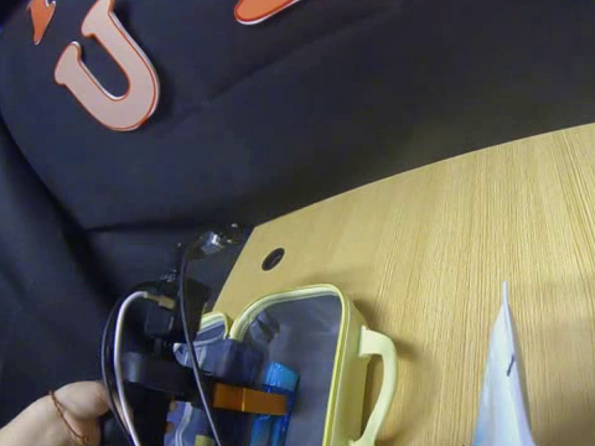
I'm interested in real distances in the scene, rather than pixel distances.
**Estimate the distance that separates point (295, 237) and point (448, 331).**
About 42.4 centimetres

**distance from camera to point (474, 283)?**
About 41.9 centimetres

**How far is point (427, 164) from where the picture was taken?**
About 64.8 centimetres

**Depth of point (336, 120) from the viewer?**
About 62.0 centimetres

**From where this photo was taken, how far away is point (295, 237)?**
About 77.1 centimetres

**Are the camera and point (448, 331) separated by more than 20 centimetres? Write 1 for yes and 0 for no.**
1

